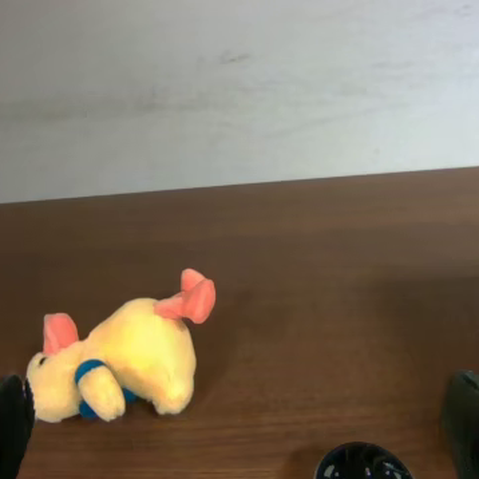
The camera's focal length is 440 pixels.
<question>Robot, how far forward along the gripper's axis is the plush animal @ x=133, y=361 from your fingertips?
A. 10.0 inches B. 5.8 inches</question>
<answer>B. 5.8 inches</answer>
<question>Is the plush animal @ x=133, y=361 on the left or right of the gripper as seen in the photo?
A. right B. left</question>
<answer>B. left</answer>
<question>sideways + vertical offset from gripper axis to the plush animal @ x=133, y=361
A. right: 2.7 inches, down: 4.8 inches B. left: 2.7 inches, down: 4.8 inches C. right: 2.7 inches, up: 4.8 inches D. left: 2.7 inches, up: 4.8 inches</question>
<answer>B. left: 2.7 inches, down: 4.8 inches</answer>
